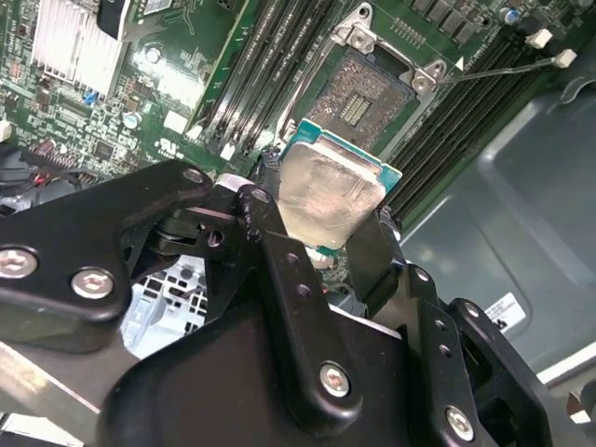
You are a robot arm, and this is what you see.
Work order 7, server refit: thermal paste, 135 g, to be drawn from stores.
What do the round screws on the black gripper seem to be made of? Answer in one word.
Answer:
Metal
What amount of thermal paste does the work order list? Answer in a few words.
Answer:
135 g
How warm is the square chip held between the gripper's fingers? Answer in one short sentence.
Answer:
I can't tell its temperature from a photo.
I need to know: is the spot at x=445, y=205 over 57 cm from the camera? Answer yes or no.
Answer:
no
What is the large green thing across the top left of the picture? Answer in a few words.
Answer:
A computer circuit board
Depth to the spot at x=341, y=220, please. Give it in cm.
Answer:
15.2 cm
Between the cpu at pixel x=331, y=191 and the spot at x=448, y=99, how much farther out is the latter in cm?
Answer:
8.6 cm
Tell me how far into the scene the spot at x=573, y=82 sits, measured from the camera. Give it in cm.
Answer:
20.7 cm
